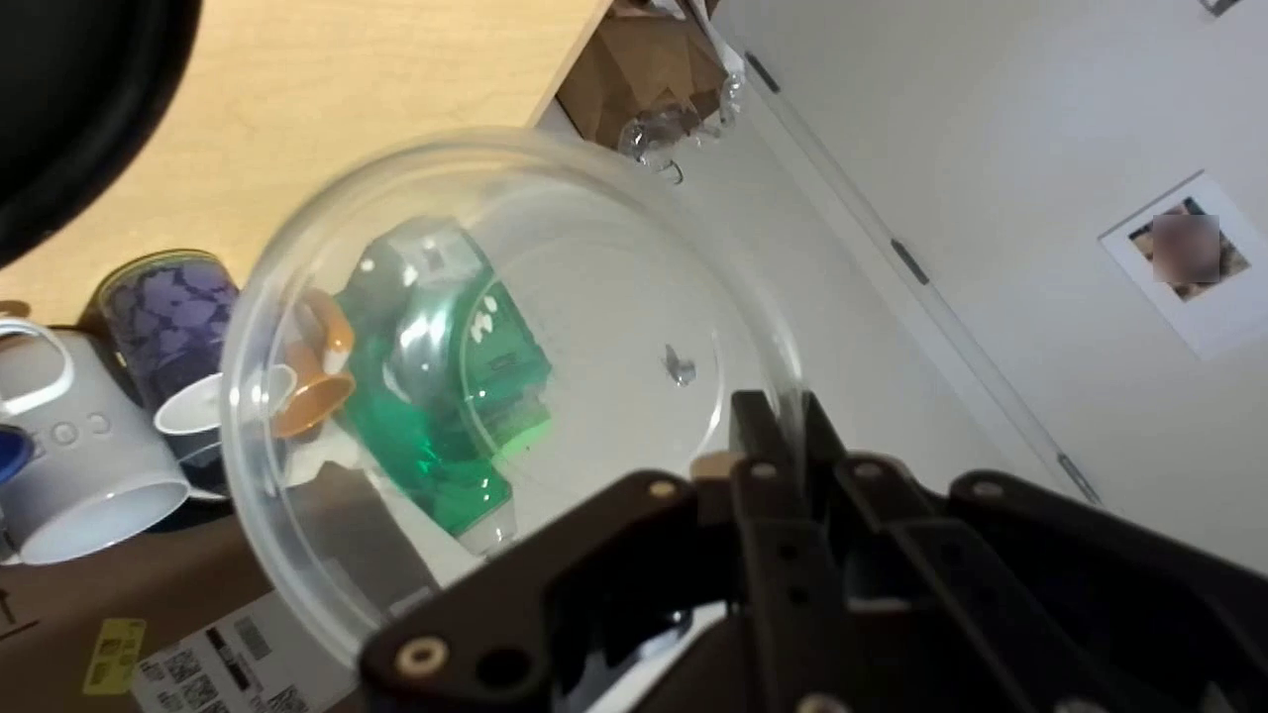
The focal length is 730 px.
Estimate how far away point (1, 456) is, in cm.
39.4
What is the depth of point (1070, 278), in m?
1.803
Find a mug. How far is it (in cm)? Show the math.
Location: (99, 486)
Endpoints: (95, 345), (95, 551)
Size in pixels = 551 - 345 = 206 px
Actual size ≈ 13.0 cm
Distance from the camera = focal length × actual size / size in pixels = 730 × 13.0 / 206 = 46.1 cm
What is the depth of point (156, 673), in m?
0.500
